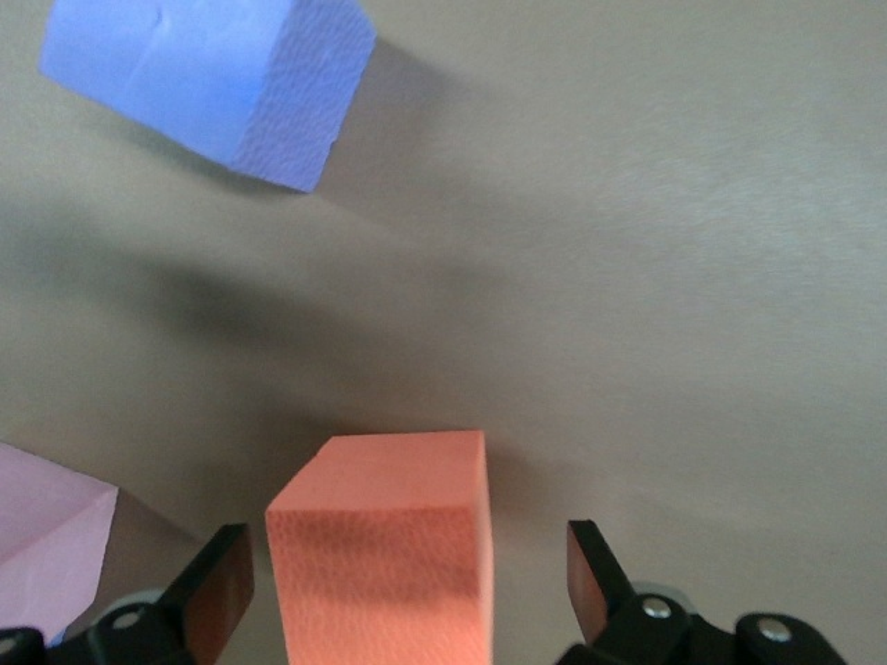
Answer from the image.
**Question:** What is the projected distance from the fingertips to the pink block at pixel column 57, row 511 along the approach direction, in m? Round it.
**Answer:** 0.03 metres

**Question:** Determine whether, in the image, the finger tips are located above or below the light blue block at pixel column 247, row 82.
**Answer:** below

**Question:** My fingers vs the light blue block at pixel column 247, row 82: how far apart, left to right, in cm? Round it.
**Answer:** 4 centimetres left

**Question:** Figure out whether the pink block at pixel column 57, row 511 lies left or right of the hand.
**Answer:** left

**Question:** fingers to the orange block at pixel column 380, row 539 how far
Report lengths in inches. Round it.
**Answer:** 1 inch

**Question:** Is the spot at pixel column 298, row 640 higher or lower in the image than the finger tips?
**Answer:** lower

